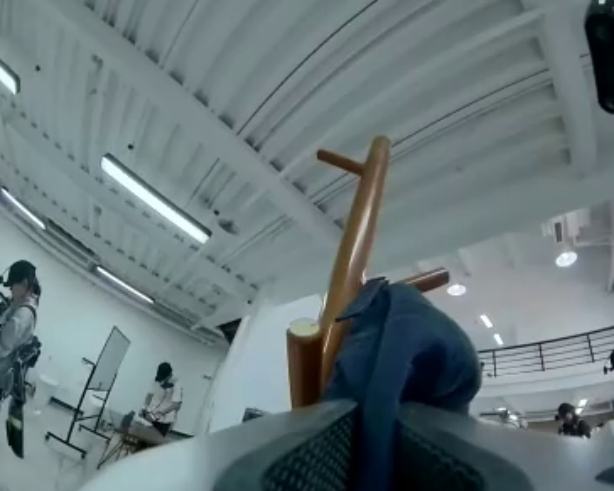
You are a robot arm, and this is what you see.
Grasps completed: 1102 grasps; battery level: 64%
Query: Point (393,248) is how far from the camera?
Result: 2.04 metres.
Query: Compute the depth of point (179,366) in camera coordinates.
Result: 5.25 metres.
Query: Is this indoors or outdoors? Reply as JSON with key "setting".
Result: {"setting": "indoors"}
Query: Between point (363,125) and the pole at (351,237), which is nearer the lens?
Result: The pole at (351,237).
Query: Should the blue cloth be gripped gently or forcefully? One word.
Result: Gently
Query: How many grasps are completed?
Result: 1102 grasps have been completed.
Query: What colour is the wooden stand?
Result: The wooden stand is brown.
